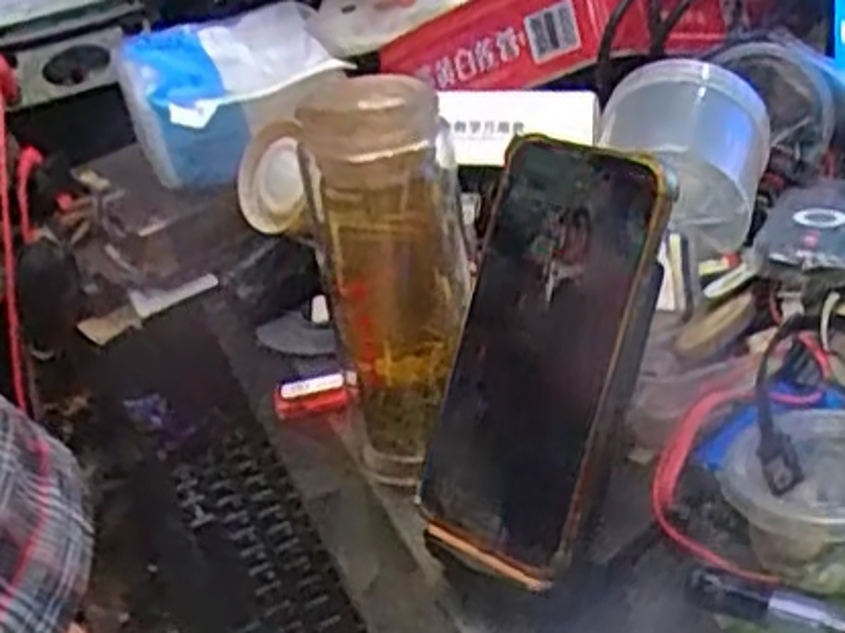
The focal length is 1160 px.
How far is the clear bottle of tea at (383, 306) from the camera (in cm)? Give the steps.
Opposite edges: (338, 82), (418, 484)
Physical span ≈ 18.2 cm
Span in the image = sqrt((418 - 338)^2 + (484 - 82)^2) = 410 px
Depth = focal length * physical span / span in the image = 1160 * 18.2 / 410 = 51.5 cm
